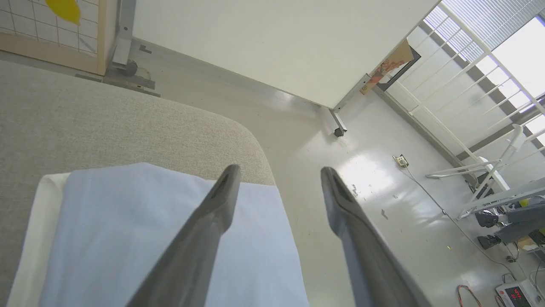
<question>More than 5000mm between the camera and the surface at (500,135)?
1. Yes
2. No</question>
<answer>2. No</answer>
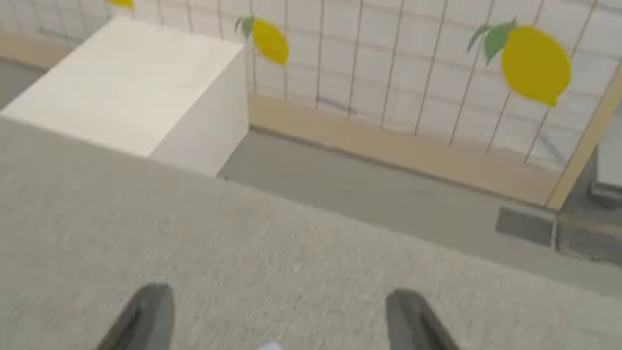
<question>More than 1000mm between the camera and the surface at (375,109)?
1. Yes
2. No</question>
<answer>2. No</answer>
